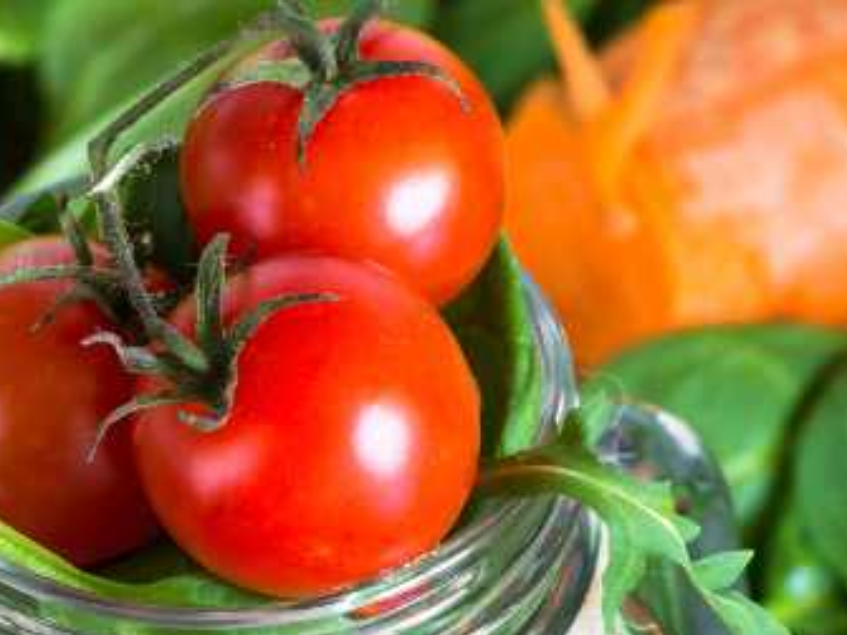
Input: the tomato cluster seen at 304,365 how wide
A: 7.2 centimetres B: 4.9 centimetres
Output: B
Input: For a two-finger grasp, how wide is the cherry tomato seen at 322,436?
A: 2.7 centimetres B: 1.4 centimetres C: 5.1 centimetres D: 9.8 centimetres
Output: A
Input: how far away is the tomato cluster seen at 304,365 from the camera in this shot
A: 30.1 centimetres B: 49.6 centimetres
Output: A
